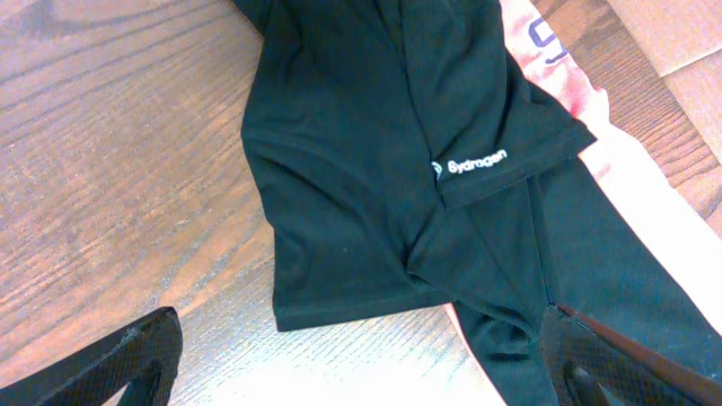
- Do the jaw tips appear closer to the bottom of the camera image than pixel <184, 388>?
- No.
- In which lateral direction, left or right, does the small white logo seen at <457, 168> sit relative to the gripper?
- Pretty sure it's right.
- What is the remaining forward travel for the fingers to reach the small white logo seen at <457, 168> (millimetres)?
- Still 214 mm.
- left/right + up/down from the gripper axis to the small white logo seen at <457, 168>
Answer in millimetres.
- It's 81 mm right and 29 mm down in the gripper's frame.
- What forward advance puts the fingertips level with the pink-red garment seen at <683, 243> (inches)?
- The pink-red garment seen at <683, 243>: 8.6 in.
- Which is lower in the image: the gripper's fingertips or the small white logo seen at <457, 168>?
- The gripper's fingertips are lower in the image.
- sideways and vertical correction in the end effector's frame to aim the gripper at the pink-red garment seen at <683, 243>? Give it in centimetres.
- Go 29.8 cm right and 10.2 cm down.
